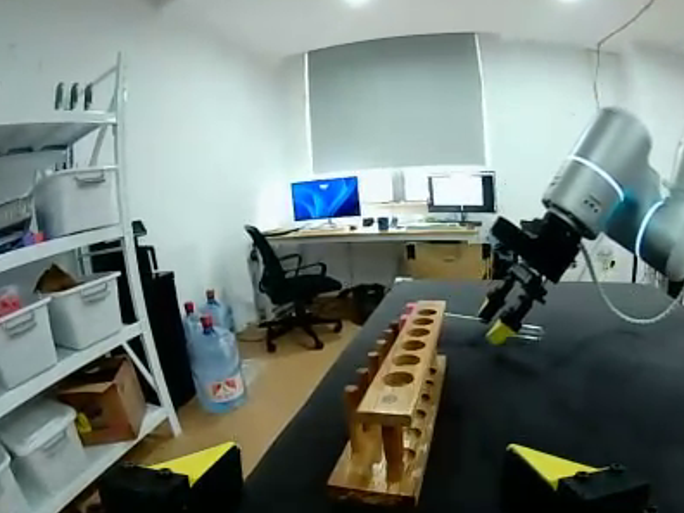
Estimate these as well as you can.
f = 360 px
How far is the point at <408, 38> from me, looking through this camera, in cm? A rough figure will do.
266 centimeters.
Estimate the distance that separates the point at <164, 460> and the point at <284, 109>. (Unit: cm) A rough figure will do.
My estimate is 297 centimeters.
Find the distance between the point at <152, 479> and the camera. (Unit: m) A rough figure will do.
About 0.06 meters.
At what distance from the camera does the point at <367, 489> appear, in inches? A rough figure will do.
Somewhere near 9 inches.
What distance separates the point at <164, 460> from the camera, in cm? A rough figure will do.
Around 126 centimeters.
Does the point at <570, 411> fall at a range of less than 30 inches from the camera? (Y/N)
Y
